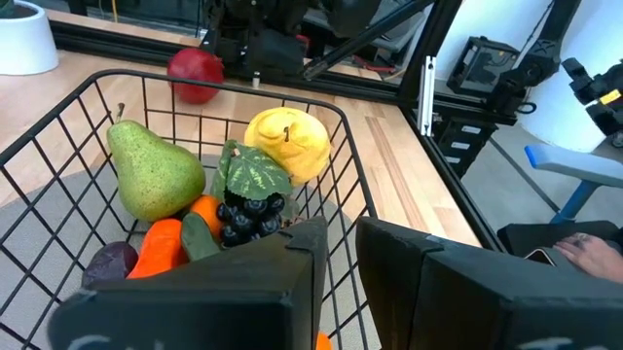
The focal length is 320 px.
Along the gripper's forward direction, how far do the fingertips have left to the yellow fruit at (286,132)? Measure in cm. Format: JSON
=> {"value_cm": 15.9}
How far do the arm's fingertips sit from the pear at (161,175)? Measure in cm. Format: JSON
=> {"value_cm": 19.3}
pointing line of jaws within 2cm of the yellow fruit at (286,132)
Format: JSON
=> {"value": false}
